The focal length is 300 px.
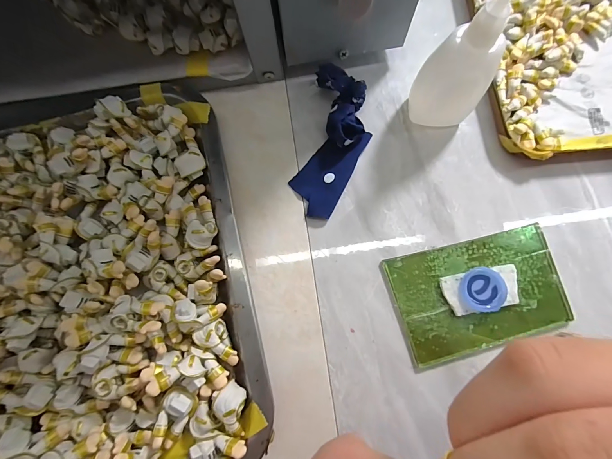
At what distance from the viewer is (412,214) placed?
0.21 metres

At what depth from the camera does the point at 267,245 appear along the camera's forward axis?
211 millimetres

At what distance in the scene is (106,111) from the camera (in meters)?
0.20

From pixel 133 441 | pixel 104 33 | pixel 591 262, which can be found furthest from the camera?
pixel 104 33

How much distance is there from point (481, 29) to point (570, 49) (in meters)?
0.12

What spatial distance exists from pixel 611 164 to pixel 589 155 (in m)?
0.02

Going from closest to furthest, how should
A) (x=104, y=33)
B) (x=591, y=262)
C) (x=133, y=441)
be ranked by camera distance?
1. (x=133, y=441)
2. (x=591, y=262)
3. (x=104, y=33)

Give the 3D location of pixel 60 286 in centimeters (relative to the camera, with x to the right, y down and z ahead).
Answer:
(-15.0, 3.5, 18.5)

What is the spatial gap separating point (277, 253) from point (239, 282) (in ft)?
0.12

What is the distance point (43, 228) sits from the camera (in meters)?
0.18

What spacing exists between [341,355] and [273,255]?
0.261 ft

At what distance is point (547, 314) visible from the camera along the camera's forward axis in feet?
0.62

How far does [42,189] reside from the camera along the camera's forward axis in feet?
0.64

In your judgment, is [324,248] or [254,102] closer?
[324,248]

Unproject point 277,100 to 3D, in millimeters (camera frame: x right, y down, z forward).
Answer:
(-22, -100, 232)

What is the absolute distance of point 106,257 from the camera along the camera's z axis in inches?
7.21

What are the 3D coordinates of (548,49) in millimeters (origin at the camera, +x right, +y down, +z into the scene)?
(175, -130, 217)

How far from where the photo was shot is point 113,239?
0.615ft

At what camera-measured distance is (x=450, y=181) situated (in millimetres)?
213

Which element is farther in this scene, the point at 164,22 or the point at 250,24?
the point at 164,22

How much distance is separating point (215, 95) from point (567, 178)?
261 millimetres

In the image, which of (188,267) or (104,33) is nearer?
(188,267)

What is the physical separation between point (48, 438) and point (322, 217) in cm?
19.9
